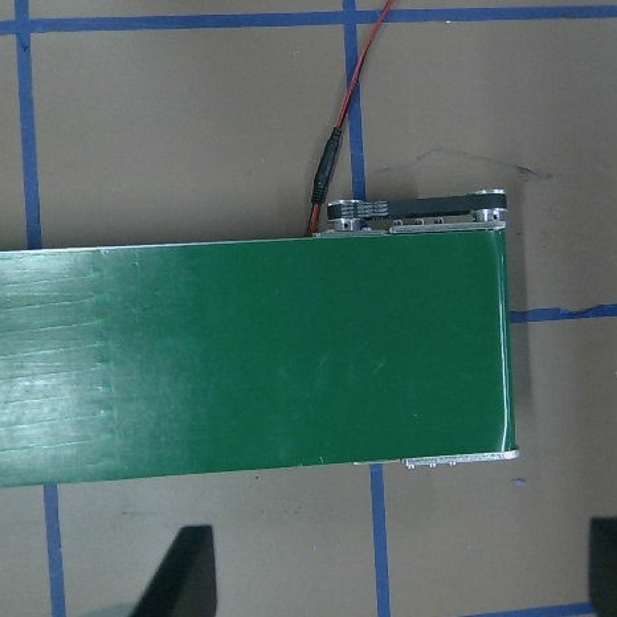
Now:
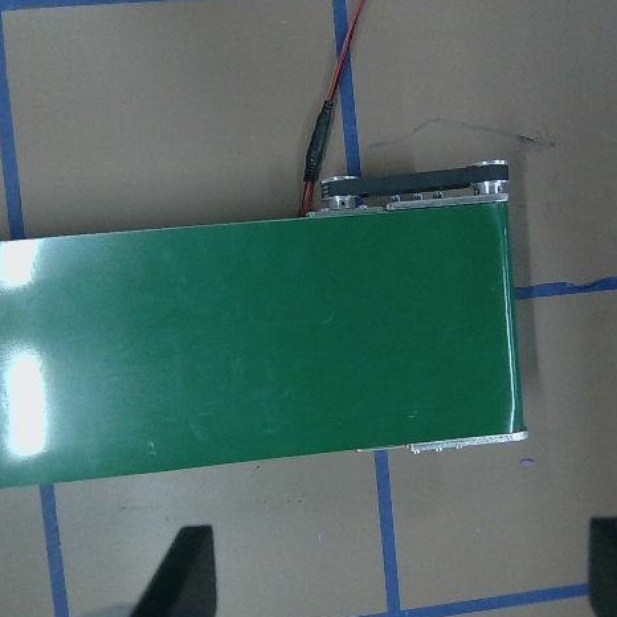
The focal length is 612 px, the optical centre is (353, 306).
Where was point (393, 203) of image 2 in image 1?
[396, 226]
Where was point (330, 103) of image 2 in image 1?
[339, 130]
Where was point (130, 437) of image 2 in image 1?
[136, 443]
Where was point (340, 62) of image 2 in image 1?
[350, 92]
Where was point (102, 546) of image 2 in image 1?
[102, 550]
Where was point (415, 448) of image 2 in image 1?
[409, 463]
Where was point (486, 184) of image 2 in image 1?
[485, 212]
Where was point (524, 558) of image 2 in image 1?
[514, 576]
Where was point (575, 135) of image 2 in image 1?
[572, 168]
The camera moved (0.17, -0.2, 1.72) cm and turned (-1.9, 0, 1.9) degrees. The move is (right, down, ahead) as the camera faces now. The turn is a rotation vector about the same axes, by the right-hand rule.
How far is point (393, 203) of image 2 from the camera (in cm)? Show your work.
Same point in image 1: (396, 226)
Lens distortion: small
Without the rotation = (396, 226) rotated by (1.9, 0, -1.9) degrees = (393, 204)
Shift in y = 204 − 203 = 1 px, too small to triangulate
Estimated depth ≈ 38.7 cm
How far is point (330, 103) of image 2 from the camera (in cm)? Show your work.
Same point in image 1: (339, 130)
Lens distortion: small
Without the rotation = (339, 130) rotated by (1.9, 0, -1.9) degrees = (333, 108)
Shift in y = 108 − 103 = 5 px, too small to triangulate
Estimated depth ≈ 44.3 cm
